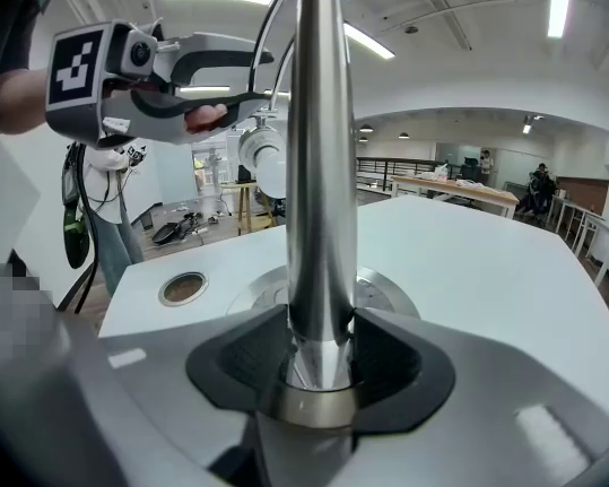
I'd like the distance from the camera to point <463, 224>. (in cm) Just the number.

34.1

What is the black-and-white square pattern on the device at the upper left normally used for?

It is a marker that lets a camera identify and track the device's position.

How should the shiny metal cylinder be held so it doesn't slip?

Grip it firmly around its sides.

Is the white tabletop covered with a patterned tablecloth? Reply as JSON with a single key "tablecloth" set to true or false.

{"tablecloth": false}

